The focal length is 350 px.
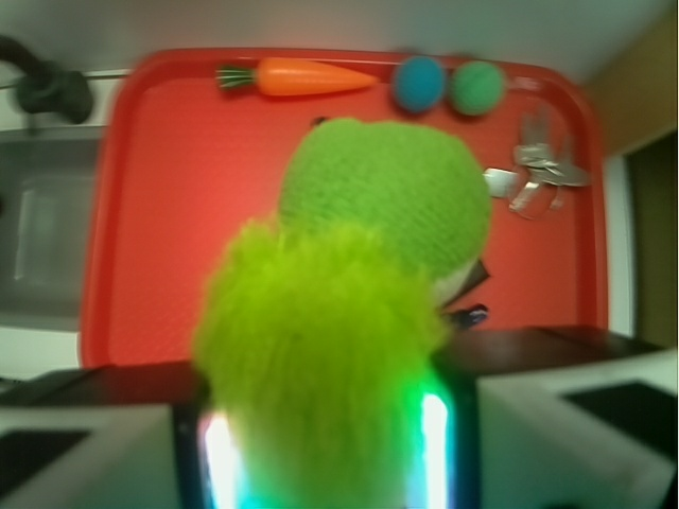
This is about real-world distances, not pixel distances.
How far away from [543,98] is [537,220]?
0.110 meters

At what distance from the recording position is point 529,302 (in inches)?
10.73

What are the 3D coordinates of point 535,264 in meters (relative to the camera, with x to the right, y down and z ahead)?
(0.172, 0.004, 0.276)

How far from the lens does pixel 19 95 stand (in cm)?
27.4

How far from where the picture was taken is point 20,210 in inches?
11.53

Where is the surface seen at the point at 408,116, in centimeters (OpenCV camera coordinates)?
(7.3, -12.0, 29.0)

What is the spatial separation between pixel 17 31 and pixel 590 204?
493 millimetres

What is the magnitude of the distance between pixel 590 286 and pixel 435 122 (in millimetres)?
183

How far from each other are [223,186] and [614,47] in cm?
32.5

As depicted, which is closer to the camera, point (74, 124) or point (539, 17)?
point (539, 17)

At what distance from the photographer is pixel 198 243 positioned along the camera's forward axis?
280mm

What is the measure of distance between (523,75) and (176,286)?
1.108 ft

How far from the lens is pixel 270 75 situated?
0.274m

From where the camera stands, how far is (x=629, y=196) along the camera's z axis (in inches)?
11.21

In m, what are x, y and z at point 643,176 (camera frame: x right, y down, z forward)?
(0.279, -0.072, 0.277)

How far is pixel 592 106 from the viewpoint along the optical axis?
274 millimetres

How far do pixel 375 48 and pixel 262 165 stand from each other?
5.27 inches

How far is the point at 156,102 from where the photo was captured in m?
0.294

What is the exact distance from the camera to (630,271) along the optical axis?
0.278 metres
